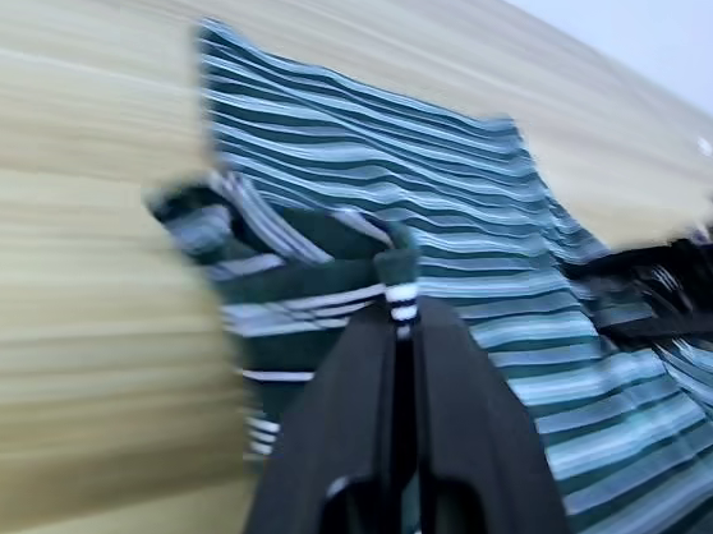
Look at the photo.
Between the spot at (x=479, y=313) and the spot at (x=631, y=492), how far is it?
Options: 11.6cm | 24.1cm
11.6cm
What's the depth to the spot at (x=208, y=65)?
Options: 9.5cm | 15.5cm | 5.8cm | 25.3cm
25.3cm
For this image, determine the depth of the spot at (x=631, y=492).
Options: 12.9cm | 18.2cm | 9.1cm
18.2cm
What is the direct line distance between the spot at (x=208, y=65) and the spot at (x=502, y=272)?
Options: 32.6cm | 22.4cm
22.4cm
